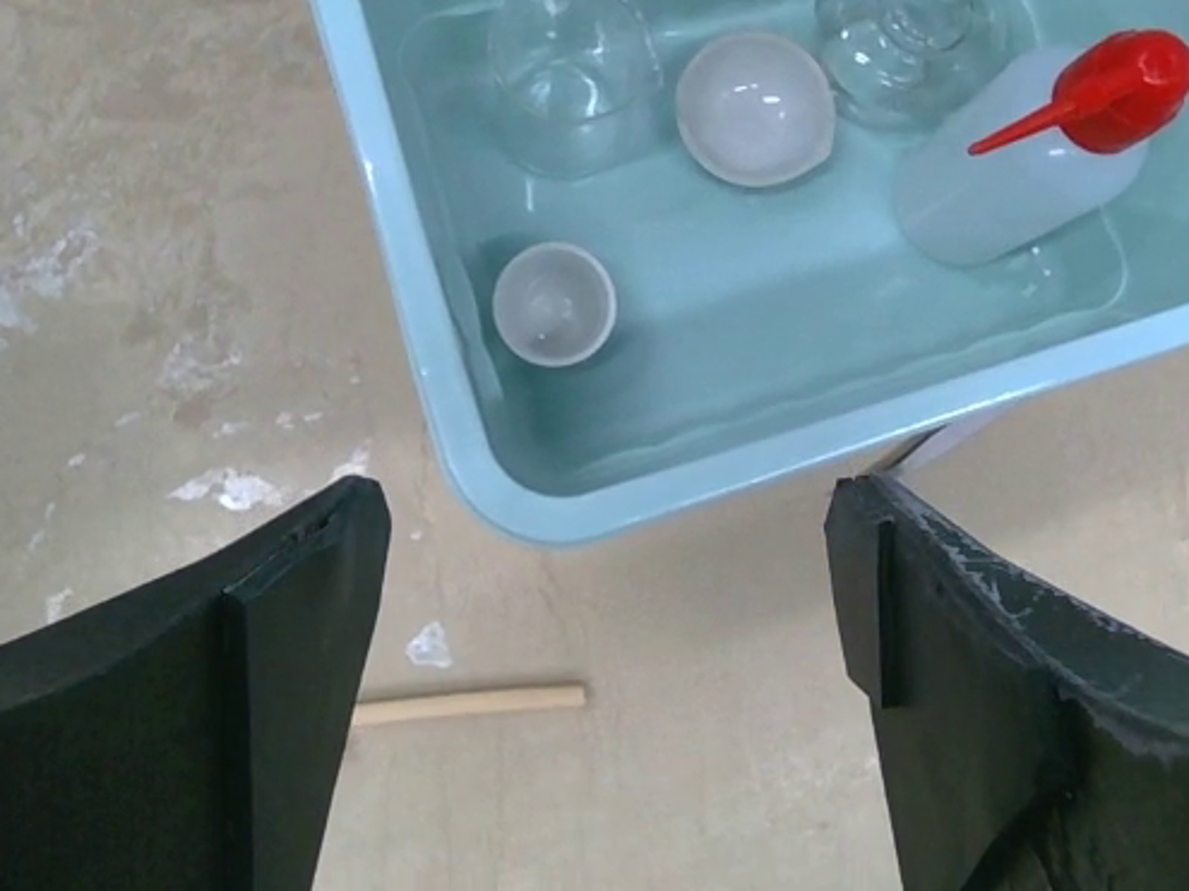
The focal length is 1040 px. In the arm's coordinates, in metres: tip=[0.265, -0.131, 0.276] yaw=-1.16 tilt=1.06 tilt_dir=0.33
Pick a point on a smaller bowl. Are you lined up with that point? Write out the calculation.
Smaller bowl: at (551, 306)
Where the gripper would land if lowered vertically: (572, 525)
Error right in the image ≈ -0.003 m
Error up in the image ≈ 0.083 m
Image right, in the arm's axes = (cos(yaw), sin(yaw)) = (cos(-1.16), sin(-1.16)) = (0.399, -0.917)
Image up, in the arm's axes = (-sin(yaw), cos(yaw)) = (0.917, 0.399)
Move = error right × image right + error up × image up = -0.003 × (0.399, -0.917) + 0.083 × (0.917, 0.399) = (0.075, 0.036) m
New position = tip + move = (0.265, -0.131) + (0.075, 0.036) = (0.340, -0.095) m
Length of the move = √(0.075² + 0.036²) = 0.083 m
Lined up (within 0.02 m)? 0.083 ≥ 0.02, so no
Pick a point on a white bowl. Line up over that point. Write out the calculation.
White bowl: at (755, 111)
Where the gripper would land if lowered vertically: (572, 525)
Error right in the image ≈ 0.078 m
Error up in the image ≈ 0.172 m
Image right, in the arm's axes = (cos(yaw), sin(yaw)) = (cos(-1.16), sin(-1.16)) = (0.399, -0.917)
Image up, in the arm's axes = (-sin(yaw), cos(yaw)) = (0.917, 0.399)
Move = error right × image right + error up × image up = 0.078 × (0.399, -0.917) + 0.172 × (0.917, 0.399) = (0.189, -0.003) m
New position = tip + move = (0.265, -0.131) + (0.189, -0.003) = (0.454, -0.134) m
Length of the move = √(0.189² + (-0.003)²) = 0.189 m
Already lined up (within 0.02 m)? 0.189 ≥ 0.02, so no
